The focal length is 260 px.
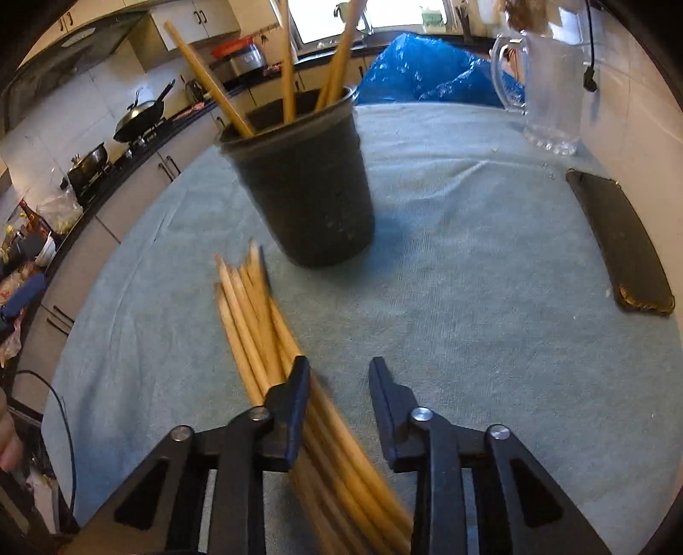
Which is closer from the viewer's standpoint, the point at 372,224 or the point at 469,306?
the point at 469,306

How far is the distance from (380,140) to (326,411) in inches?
11.12

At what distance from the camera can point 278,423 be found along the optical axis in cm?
7.7

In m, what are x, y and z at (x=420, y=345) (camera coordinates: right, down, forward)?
(0.043, 0.026, 0.128)

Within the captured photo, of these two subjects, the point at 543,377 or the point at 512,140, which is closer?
the point at 543,377

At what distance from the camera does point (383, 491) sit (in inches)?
3.53

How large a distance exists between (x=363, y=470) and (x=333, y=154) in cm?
14.8

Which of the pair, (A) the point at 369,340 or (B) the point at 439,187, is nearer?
(A) the point at 369,340

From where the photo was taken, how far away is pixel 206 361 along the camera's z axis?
0.156 metres

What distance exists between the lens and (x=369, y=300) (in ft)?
0.496

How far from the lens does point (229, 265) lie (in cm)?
20.2

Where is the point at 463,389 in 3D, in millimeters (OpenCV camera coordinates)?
(60, 45, 109)

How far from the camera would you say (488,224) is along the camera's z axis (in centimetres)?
15.9

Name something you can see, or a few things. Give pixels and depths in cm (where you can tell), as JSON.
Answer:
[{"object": "dark phone", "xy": [619, 243]}, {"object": "blue bag", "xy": [423, 73]}, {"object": "glass mug", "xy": [551, 81]}, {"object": "dark round cup", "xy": [305, 179], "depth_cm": 12.0}, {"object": "teal cloth", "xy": [470, 278], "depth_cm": 14.1}]

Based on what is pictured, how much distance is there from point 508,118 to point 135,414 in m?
0.544

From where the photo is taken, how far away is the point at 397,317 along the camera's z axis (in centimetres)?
14.1

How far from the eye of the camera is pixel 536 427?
0.086 meters

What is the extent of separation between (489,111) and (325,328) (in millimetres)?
399
